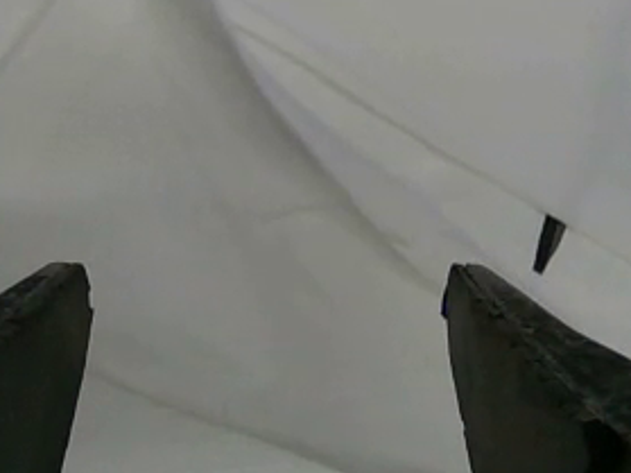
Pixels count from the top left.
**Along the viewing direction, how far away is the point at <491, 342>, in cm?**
11.8 cm

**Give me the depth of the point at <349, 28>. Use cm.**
28.6 cm

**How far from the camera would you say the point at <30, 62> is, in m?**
0.251 m

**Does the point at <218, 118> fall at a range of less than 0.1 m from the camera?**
No

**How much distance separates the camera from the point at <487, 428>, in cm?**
12.1 cm

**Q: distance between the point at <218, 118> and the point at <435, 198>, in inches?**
3.1 in

